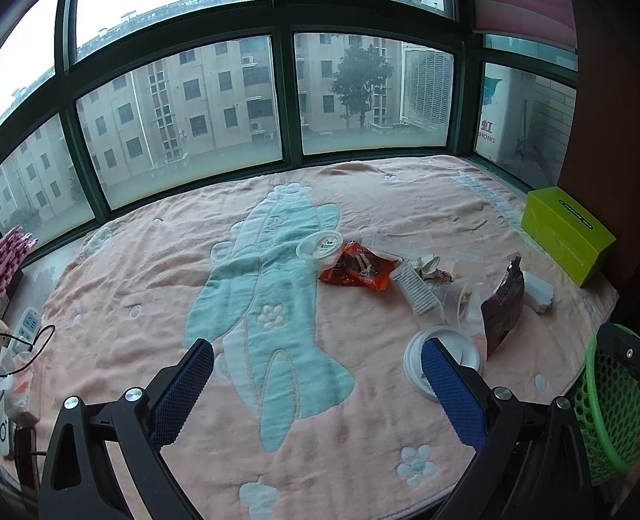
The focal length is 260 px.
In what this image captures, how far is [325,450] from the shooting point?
184 millimetres

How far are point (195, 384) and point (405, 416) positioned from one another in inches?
8.02

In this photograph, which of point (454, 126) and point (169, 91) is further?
point (454, 126)

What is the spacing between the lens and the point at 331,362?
257mm

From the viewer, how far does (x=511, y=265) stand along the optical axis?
0.829ft

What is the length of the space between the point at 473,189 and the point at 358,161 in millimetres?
332

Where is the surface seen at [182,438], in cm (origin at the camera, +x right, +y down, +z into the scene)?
(-13.9, 18.0, 18.5)

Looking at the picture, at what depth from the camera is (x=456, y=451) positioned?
0.17m

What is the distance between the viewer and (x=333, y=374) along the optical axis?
0.25 m

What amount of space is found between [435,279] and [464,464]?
21.1 cm

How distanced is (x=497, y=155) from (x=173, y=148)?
1.23 m

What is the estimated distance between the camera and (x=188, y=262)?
1.299ft

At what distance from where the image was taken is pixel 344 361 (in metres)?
0.26

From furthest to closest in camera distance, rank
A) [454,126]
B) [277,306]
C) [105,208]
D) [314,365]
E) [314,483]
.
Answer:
[454,126], [105,208], [277,306], [314,365], [314,483]

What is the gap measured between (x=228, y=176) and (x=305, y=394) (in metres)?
0.61

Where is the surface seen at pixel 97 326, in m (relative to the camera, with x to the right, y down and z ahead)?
(-0.361, 0.103, 0.288)

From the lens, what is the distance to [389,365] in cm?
24.8

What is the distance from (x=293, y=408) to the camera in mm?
219

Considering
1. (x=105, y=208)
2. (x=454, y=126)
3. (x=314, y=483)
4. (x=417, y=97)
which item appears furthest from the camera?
(x=454, y=126)

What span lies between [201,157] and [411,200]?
0.56 meters

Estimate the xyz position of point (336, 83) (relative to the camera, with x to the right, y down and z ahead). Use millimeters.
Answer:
(48, -493, 592)

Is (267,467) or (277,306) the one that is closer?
(267,467)
